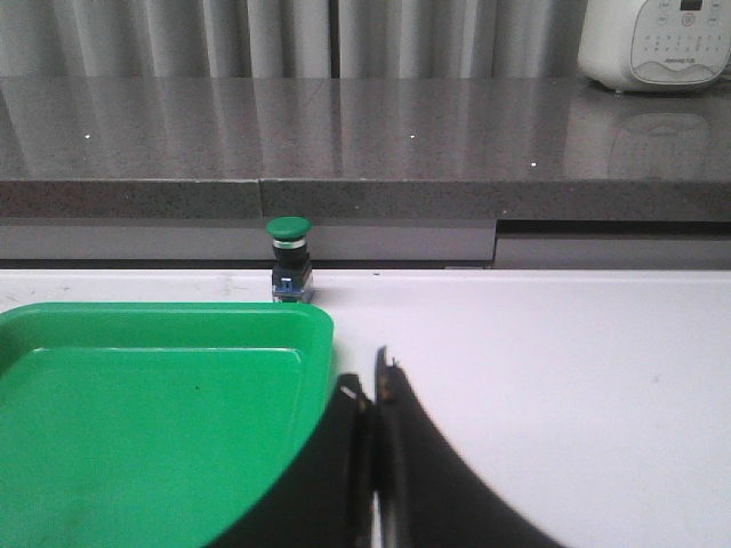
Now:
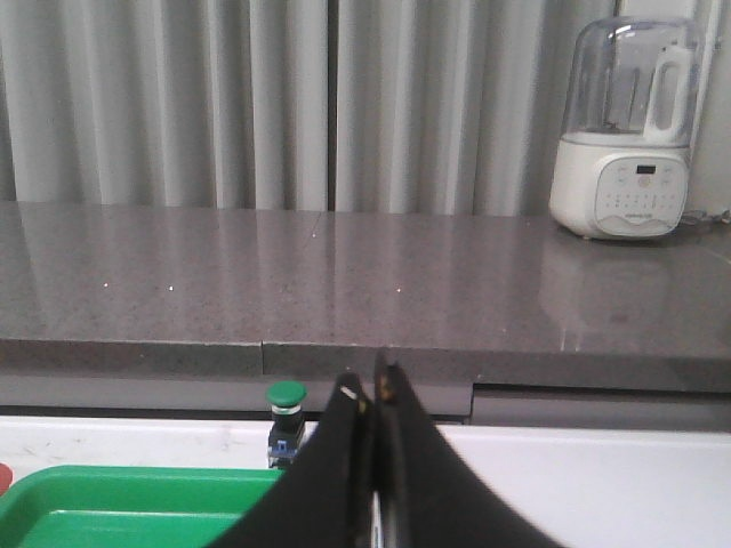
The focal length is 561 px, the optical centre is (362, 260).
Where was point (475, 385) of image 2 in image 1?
[499, 224]
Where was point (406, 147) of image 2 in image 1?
[417, 0]
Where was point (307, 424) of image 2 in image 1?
[315, 271]
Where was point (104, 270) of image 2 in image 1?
[86, 124]
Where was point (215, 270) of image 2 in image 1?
[208, 123]
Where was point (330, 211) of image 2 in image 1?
[334, 78]
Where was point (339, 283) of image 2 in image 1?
[346, 133]
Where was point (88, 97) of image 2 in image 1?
out of view
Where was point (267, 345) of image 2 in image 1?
[266, 182]
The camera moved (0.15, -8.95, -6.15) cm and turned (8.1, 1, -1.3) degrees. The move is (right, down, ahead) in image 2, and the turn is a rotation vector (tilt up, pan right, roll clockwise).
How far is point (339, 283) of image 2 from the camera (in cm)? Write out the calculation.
In image 1: (346, 133)
Lens distortion: small
Without the rotation = (346, 133) rotated by (-8.1, -1, 1.3) degrees = (339, 214)
Disparity in y = 214 − 283 = -69 px
Pixels from centre = 214 − 260 = -46 px
Depth = (focal length × move down − pixels from centre × move ahead) / disparity = (561 × (-8.95) − (-46) × (-6.15)) / (-69) = (-5020.95 − 282.9) / (-69) = -5303.85 / (-69) = 76.9 cm
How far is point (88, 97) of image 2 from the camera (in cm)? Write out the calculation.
In image 1: out of view, so can't triangulate
Depth by eye ≈ 114.0 cm
